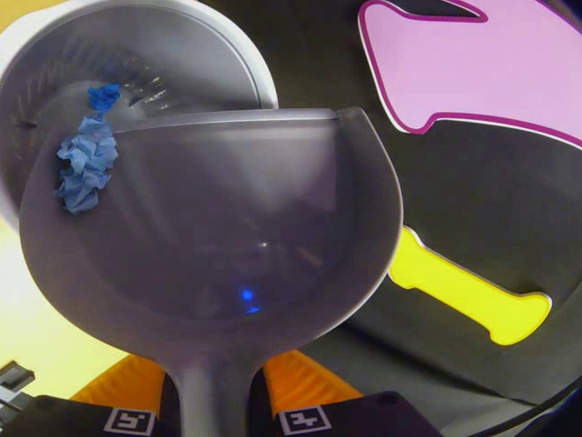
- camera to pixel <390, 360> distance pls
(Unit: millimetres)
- 601 millimetres
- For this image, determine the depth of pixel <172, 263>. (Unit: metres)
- 0.157 metres
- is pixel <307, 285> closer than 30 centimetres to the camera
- Yes
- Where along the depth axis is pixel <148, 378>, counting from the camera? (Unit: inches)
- 3.4 inches
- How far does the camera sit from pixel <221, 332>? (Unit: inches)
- 5.3 inches
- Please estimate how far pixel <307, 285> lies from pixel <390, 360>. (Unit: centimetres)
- 60.5 centimetres
